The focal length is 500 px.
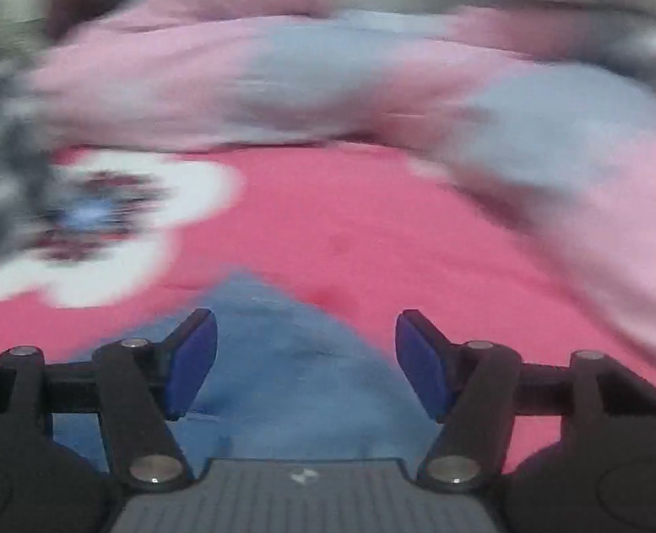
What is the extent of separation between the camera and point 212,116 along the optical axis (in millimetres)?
455

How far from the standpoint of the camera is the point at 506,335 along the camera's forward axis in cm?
28.8

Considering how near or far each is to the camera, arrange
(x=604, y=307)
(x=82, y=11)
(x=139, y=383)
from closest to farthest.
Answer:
(x=139, y=383)
(x=604, y=307)
(x=82, y=11)

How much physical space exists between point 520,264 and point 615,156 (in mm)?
101

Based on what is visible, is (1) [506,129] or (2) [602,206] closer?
(2) [602,206]

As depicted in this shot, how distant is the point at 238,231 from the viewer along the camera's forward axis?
382 mm

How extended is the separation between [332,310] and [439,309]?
2.63 inches

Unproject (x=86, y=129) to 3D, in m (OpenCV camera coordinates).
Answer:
(-0.256, -0.140, 0.478)

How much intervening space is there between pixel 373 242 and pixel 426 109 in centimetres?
14.8

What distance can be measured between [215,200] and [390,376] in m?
0.23

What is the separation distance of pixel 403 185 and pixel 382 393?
0.679 ft

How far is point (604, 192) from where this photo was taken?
0.969ft

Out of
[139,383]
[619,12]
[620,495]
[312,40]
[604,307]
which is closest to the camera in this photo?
[620,495]

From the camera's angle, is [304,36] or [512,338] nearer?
[512,338]

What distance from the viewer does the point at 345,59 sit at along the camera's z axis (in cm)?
43.2

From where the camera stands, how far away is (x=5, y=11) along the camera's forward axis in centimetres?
68.7

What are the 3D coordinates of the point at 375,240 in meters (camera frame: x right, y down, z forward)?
(0.034, -0.018, 0.362)

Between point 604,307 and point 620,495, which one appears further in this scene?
point 604,307

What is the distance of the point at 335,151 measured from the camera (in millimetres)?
459

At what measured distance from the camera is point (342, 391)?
25.7 cm

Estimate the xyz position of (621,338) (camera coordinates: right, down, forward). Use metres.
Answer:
(0.179, 0.048, 0.271)

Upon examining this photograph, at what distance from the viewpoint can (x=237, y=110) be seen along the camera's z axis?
0.45m

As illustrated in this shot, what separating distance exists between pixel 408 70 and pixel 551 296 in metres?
0.24
